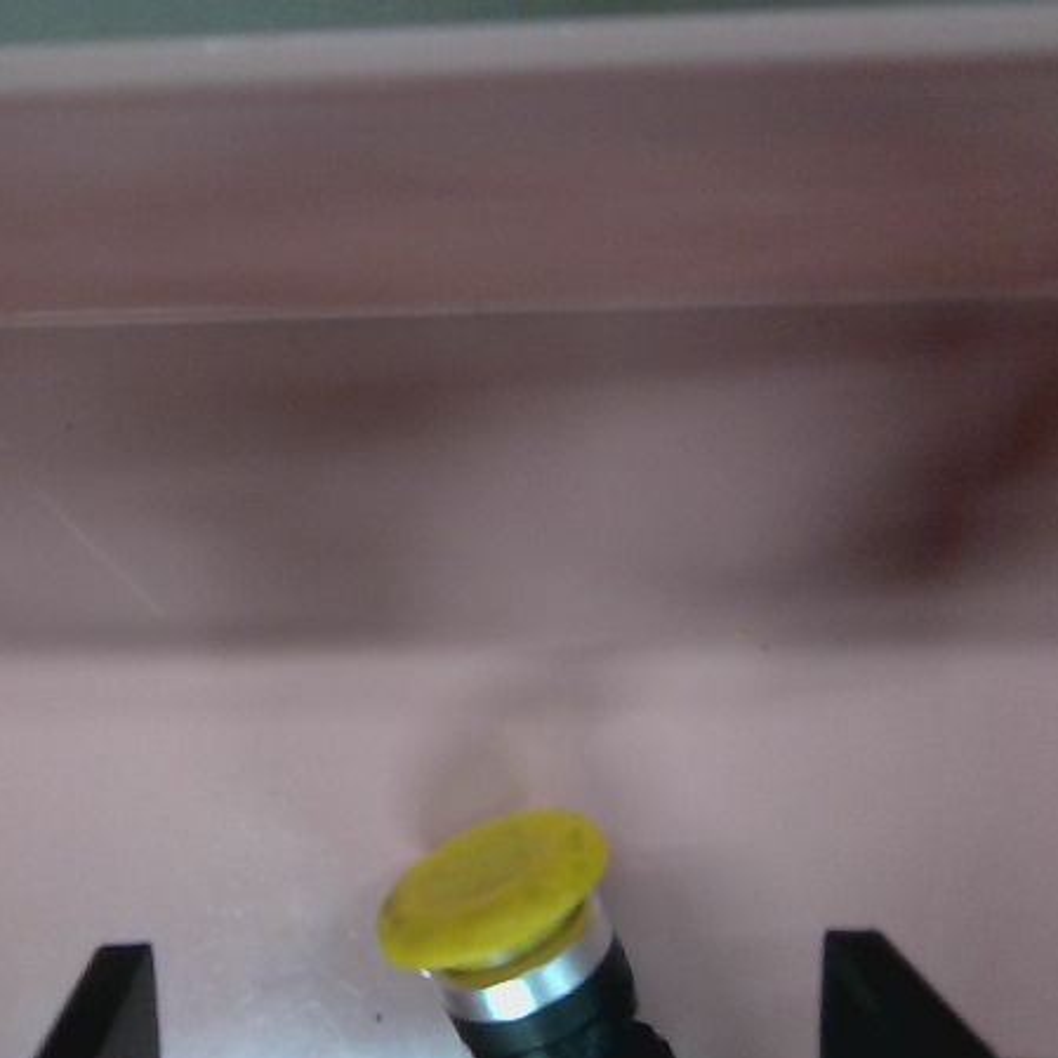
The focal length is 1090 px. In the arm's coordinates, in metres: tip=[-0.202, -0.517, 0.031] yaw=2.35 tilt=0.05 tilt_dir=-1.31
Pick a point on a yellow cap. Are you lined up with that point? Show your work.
Yellow cap: pixel (493, 894)
Where the gripper would land: (482, 962)
Offset right in the image ≈ 0.002 m
Offset up in the image ≈ 0.011 m
Image right, in the arm's axes = (cos(yaw), sin(yaw)) = (cos(2.35), sin(2.35)) = (-0.703, 0.711)
Image up, in the arm's axes = (-sin(yaw), cos(yaw)) = (-0.711, -0.703)
Move = offset right × image right + offset up × image up = 0.002 × (-0.703, 0.711) + 0.011 × (-0.711, -0.703) = (-0.009, -0.006) m
New position = tip + move = (-0.202, -0.517) + (-0.009, -0.006) = (-0.211, -0.523) m
Distance to move = √((-0.009)² + (-0.006)²) = 0.011 m
Lined up (within 0.02 m)? 0.011 < 0.02, so yes
